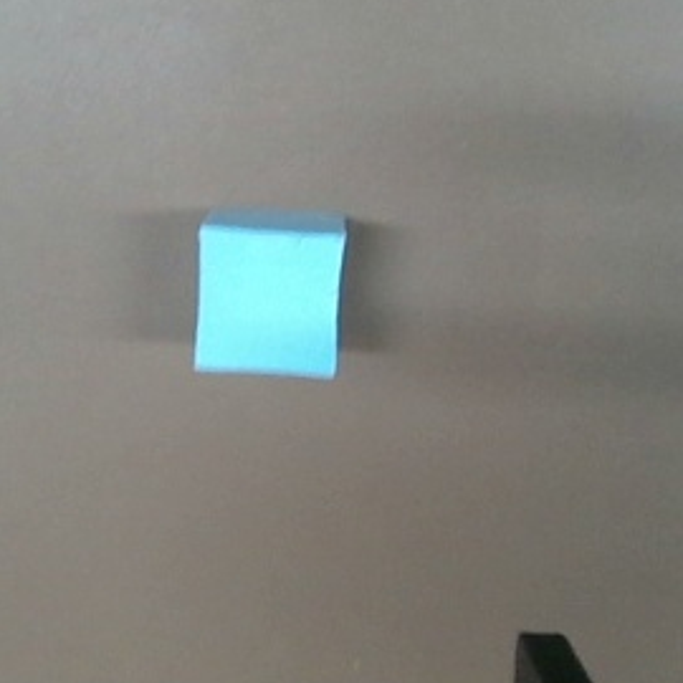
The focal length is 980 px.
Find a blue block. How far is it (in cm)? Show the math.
Location: (271, 266)
Opposite edges: (200, 290), (339, 297)
Apparent size = √((339 − 200)² + (297 − 290)²) = 139 px
True size ≈ 5.6 cm
Distance = focal length × true size ÷ apparent size = 980 × 5.6 ÷ 139 = 39.5 cm
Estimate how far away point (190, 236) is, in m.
0.451
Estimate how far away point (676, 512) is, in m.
0.475
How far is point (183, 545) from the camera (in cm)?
48.8
